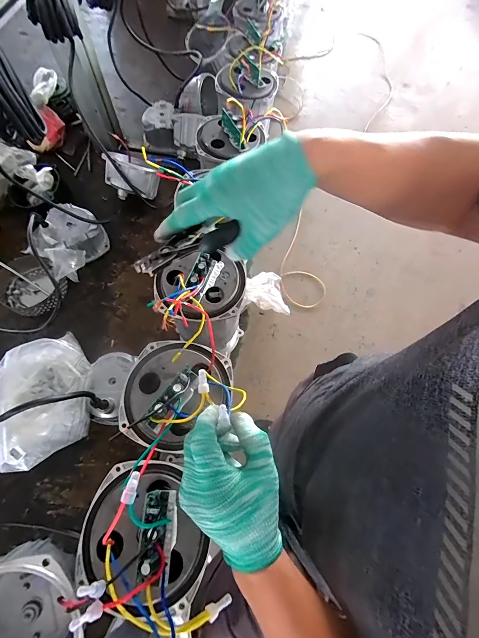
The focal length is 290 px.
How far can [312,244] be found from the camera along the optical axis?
1721 mm

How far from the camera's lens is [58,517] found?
48.8cm

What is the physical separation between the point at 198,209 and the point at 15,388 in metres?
0.46

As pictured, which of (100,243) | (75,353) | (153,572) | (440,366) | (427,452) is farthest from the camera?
(100,243)

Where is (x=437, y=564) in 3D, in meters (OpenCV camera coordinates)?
(0.126, 0.157, 0.185)

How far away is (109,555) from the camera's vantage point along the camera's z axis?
28.5 centimetres

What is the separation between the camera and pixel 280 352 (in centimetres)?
150.9

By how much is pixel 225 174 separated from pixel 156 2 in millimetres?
1533

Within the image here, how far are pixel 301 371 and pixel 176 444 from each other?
122.2cm

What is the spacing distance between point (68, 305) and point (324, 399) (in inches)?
23.18

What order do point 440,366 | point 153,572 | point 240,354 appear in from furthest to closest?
1. point 240,354
2. point 153,572
3. point 440,366

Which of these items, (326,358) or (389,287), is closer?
(326,358)

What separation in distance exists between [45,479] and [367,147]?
0.69 metres

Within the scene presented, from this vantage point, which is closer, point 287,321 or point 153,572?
point 153,572

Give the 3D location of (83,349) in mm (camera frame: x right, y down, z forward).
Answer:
(-331, 64, 612)

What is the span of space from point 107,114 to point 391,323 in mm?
1554

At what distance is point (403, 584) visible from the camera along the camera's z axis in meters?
0.20

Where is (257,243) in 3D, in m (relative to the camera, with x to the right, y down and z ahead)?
(0.018, -0.076, 0.289)

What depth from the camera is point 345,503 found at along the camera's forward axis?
0.28 metres

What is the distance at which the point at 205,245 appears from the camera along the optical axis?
0.966 ft

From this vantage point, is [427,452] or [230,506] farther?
[230,506]

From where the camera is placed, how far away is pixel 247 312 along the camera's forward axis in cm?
153.2

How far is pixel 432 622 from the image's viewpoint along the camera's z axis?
0.17 m
